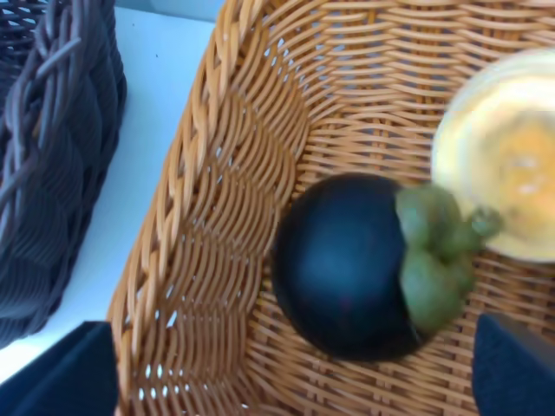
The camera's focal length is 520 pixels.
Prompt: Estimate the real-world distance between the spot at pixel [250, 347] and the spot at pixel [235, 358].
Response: The distance is about 5 mm.

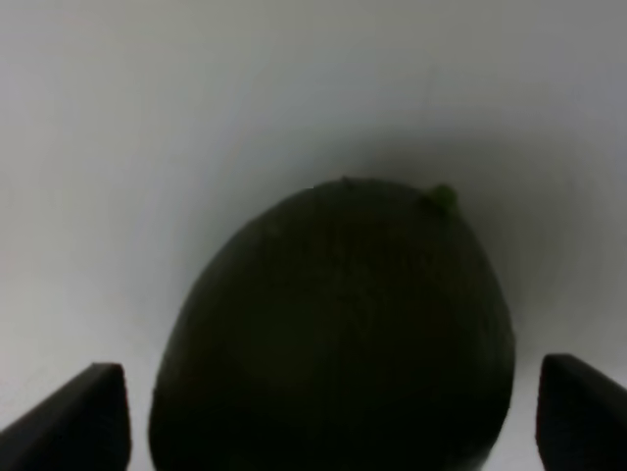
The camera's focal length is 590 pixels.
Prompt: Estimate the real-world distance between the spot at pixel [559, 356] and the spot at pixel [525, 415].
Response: The distance is about 46 mm.

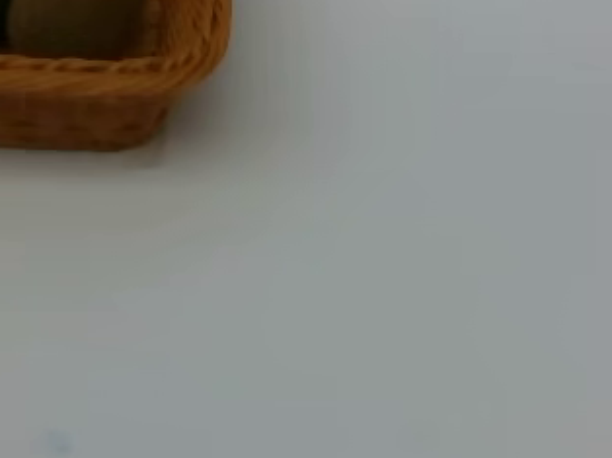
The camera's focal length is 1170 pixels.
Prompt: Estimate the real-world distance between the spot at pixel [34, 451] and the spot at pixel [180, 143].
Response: The distance is about 180 mm.

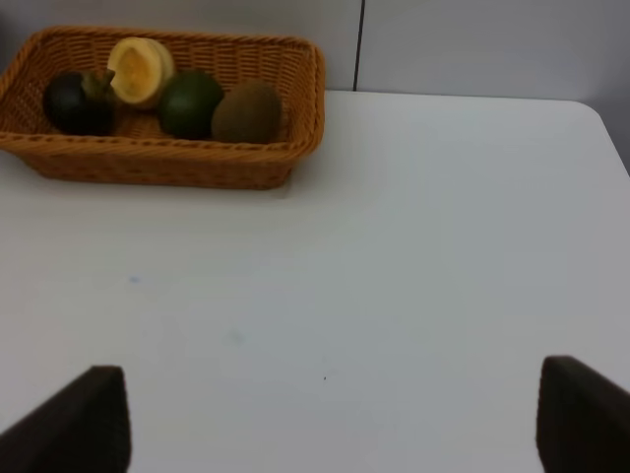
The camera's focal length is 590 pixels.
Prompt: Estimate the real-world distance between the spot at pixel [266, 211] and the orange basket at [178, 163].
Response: The distance is about 86 mm.

